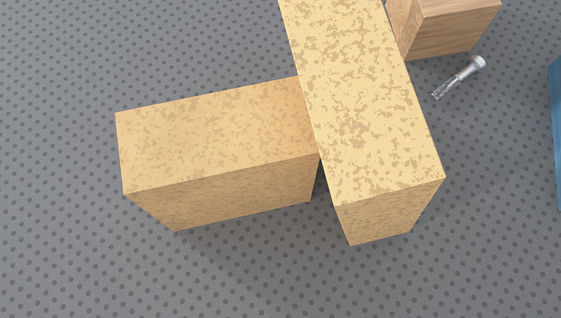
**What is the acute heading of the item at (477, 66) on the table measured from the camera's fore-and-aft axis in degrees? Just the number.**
54

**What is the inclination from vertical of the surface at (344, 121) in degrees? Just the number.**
79

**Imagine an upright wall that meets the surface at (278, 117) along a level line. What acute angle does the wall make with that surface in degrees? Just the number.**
90

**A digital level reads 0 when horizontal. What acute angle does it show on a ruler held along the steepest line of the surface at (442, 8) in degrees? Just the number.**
0

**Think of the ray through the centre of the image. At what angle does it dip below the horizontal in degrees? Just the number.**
71

